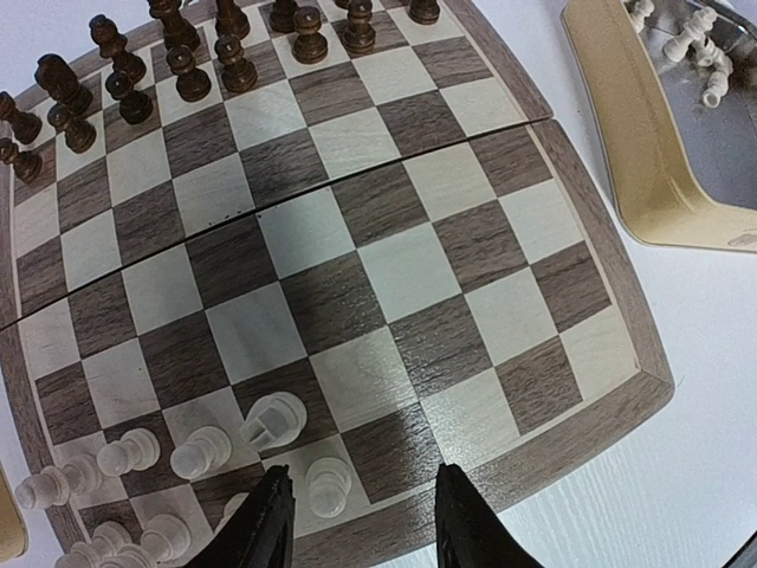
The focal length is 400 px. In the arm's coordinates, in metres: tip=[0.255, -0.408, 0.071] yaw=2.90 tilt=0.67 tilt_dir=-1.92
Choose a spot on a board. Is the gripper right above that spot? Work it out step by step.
Board: pixel (398, 255)
Spot straight below the gripper: (356, 451)
Error right in the picture ≈ 0.015 m
Error up in the picture ≈ 0.073 m
Picture right, in the arm's axes = (cos(yaw), sin(yaw)) = (cos(2.90), sin(2.90)) = (-0.971, 0.239)
Picture up, in the arm's axes = (-sin(yaw), cos(yaw)) = (-0.239, -0.971)
Move = error right × picture right + error up × picture up = 0.015 × (-0.971, 0.239) + 0.073 × (-0.239, -0.971) = (-0.032, -0.067) m
Goal = tip + move = (0.255, -0.408) + (-0.032, -0.067) = (0.223, -0.475) m
Distance to move = √((-0.032)² + (-0.067)²) = 0.074 m
Lined up (within 0.02 m)? 0.074 ≥ 0.02, so no
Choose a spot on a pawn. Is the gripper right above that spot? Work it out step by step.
Pawn: pixel (193, 82)
Spot straight below the gripper: (356, 451)
Error right in the picture ≈ -0.074 m
Error up in the picture ≈ 0.150 m
Picture right, in the arm's axes = (cos(yaw), sin(yaw)) = (cos(2.90), sin(2.90)) = (-0.971, 0.239)
Picture up, in the arm's axes = (-sin(yaw), cos(yaw)) = (-0.239, -0.971)
Move = error right × picture right + error up × picture up = -0.074 × (-0.971, 0.239) + 0.150 × (-0.239, -0.971) = (0.036, -0.163) m
Goal = tip + move = (0.255, -0.408) + (0.036, -0.163) = (0.291, -0.571) m
Distance to move = √(0.036² + (-0.163)²) = 0.167 m
Lined up (within 0.02 m)? 0.167 ≥ 0.02, so no
